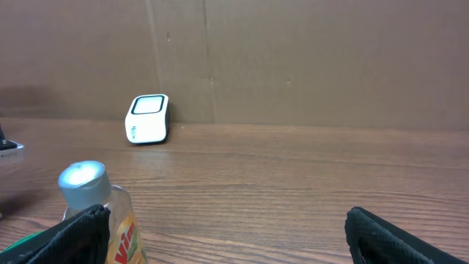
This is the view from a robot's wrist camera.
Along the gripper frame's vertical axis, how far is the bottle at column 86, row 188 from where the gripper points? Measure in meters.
0.034 m down
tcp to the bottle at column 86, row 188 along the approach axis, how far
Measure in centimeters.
6.2 cm
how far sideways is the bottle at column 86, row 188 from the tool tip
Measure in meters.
0.103 m to the left
